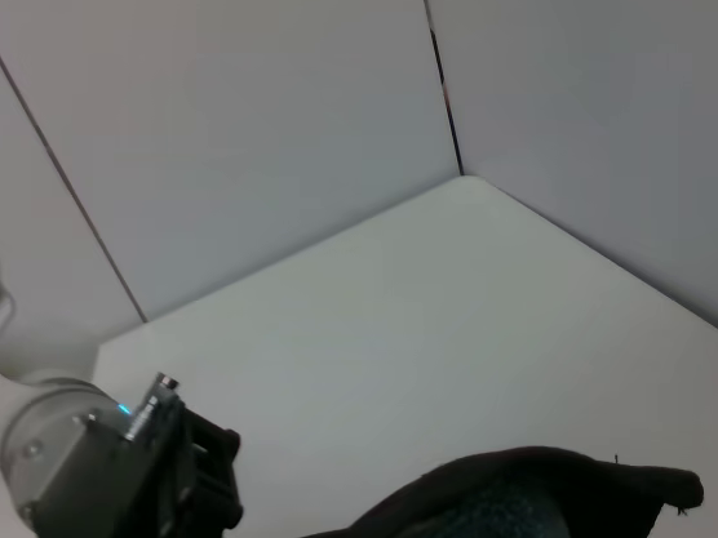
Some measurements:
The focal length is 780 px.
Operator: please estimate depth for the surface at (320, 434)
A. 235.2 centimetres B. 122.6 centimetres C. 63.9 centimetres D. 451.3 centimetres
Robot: C
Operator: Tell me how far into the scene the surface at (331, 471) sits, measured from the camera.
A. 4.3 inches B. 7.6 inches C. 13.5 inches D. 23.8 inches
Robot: D
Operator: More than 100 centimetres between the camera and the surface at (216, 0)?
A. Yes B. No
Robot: B
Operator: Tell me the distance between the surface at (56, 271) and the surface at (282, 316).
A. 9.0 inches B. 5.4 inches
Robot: A
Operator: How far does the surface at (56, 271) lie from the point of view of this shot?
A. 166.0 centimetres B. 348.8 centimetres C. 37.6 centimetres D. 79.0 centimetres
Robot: D
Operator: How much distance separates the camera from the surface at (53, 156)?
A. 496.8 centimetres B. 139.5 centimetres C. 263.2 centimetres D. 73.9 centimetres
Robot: D
